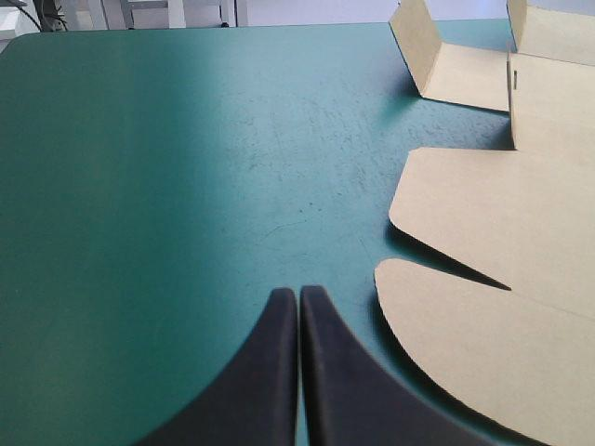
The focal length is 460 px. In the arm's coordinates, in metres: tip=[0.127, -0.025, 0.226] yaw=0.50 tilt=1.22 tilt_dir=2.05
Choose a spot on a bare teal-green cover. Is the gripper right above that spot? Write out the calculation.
Bare teal-green cover: pixel (139, 204)
Going straight down, the gripper lands: below the image
Gap right in the image ≈ -0.128 m
Gap up in the image ≈ 0.240 m
Image right, in the arm's axes = (cos(yaw), sin(yaw)) = (cos(0.50), sin(0.50)) = (0.878, 0.479)
Image up, in the arm's axes = (-sin(yaw), cos(yaw)) = (-0.479, 0.878)
Move = gap right * image right + gap up * image up = -0.128 * (0.878, 0.479) + 0.240 * (-0.479, 0.878) = (-0.227, 0.149) m
Goal = tip + move = (0.127, -0.025) + (-0.227, 0.149) = (-0.100, 0.124) m
Distance to move = sqrt((-0.227)^2 + 0.149^2) = 0.272 m
Lined up (within 0.02 m)? 0.272 >= 0.02, so no
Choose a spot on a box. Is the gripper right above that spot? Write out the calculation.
Box: pixel (502, 215)
Going straight down, the gripper lands: below the image
Gap right in the image ≈ 0.191 m
Gap up in the image ≈ 0.224 m
Image right, in the arm's axes = (cos(yaw), sin(yaw)) = (cos(0.50), sin(0.50)) = (0.878, 0.479)
Image up, in the arm's axes = (-sin(yaw), cos(yaw)) = (-0.479, 0.878)
Move = gap right * image right + gap up * image up = 0.191 * (0.878, 0.479) + 0.224 * (-0.479, 0.878) = (0.060, 0.288) m
Goal = tip + move = (0.127, -0.025) + (0.060, 0.288) = (0.187, 0.263) m
Distance to move = sqrt(0.060^2 + 0.288^2) = 0.294 m
Lined up (within 0.02 m)? 0.294 >= 0.02, so no
